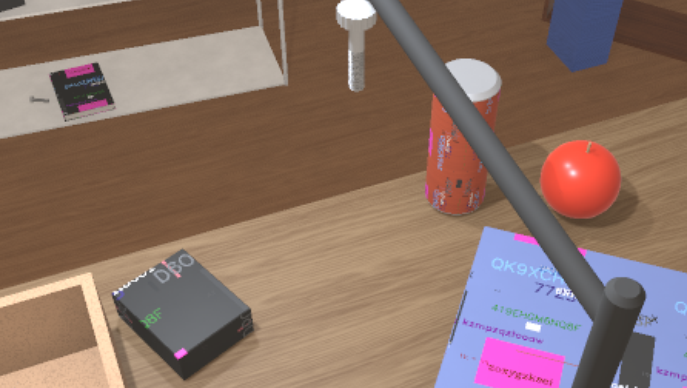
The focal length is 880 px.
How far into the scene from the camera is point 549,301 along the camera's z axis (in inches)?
25.72

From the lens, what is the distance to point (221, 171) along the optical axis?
2057 mm

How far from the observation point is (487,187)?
0.80m

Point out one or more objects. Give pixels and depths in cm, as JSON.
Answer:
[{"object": "can", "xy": [450, 150], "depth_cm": 72.3}, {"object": "bolt", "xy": [356, 25], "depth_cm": 32.2}]

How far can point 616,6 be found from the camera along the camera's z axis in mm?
2212

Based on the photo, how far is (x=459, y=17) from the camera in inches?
98.17

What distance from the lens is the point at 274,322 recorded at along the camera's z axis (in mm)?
697

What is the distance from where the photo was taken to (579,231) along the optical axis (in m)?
0.76

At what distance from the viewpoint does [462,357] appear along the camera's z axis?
24.32 inches
